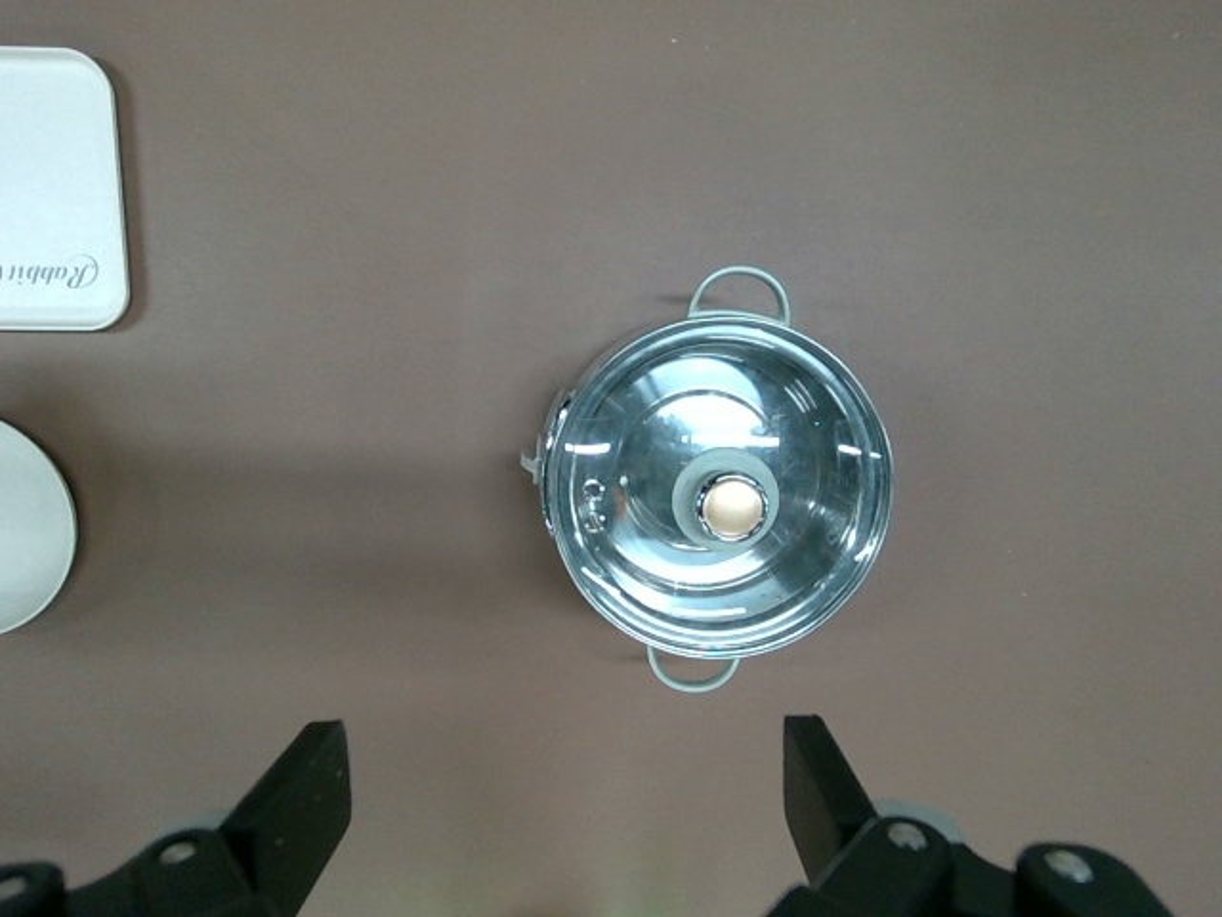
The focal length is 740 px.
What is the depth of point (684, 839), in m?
0.689
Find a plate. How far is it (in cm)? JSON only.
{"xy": [29, 524], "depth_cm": 62.9}
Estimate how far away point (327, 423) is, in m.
0.633
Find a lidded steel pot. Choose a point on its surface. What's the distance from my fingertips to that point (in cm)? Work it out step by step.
Where the fingertips would meet: at (567, 730), depth ≈ 16.4 cm
Lidded steel pot: at (716, 490), depth ≈ 46.2 cm
Ahead = object depth - fingertip depth = 46.2 - 16.4 = 29.8 cm
Right of the fingertips ≈ 7.4 cm
Down from the fingertips ≈ -4.2 cm
Straight-line distance = sqrt(ahead^2 + right^2 + down^2) = sqrt(29.8^2 + 7.4^2 + (-4.2)^2) = 31.0 cm
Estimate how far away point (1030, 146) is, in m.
0.612
